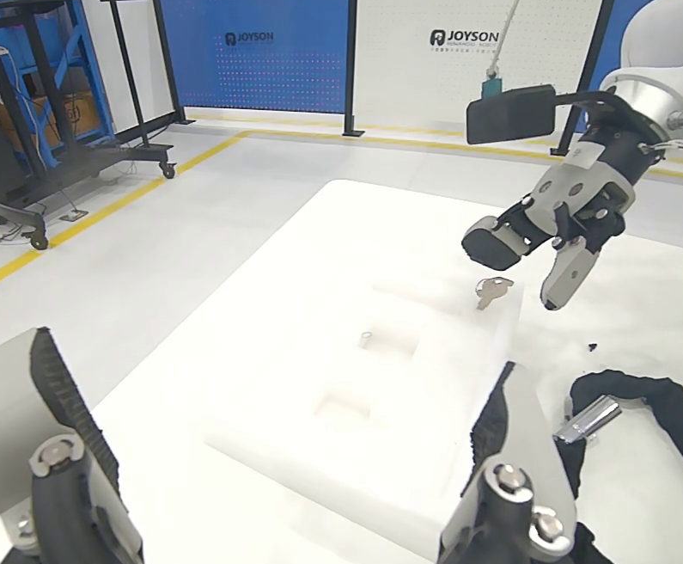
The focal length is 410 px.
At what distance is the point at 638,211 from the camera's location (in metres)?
2.31

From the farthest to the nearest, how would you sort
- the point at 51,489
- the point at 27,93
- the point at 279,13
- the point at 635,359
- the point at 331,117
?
the point at 331,117 > the point at 279,13 > the point at 27,93 > the point at 635,359 > the point at 51,489

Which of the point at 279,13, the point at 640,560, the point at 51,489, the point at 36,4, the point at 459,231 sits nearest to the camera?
the point at 51,489

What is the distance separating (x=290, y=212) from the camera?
2149 mm

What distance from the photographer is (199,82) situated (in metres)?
3.46

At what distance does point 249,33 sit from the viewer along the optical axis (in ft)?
10.29

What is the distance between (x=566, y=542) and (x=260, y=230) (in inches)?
77.14

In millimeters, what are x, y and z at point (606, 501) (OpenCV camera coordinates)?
(198, 161, 301)

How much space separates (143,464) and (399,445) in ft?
0.64

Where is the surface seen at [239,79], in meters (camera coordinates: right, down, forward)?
(-0.799, -1.573, 3.341)

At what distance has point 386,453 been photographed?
0.895 ft

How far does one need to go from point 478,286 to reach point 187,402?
30.3 cm

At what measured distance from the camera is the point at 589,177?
13.49 inches

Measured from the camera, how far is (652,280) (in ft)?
1.92

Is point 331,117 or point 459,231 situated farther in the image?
point 331,117

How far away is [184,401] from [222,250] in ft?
5.02

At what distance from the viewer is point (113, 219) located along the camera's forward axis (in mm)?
2061

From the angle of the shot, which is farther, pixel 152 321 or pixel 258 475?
pixel 152 321

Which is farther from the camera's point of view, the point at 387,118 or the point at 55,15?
the point at 387,118

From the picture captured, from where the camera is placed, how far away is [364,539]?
25.7 centimetres

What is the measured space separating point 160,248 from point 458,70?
2.21 metres

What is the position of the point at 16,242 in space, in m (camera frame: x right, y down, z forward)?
(-1.575, -0.215, 1.834)

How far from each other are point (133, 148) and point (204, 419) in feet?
8.59
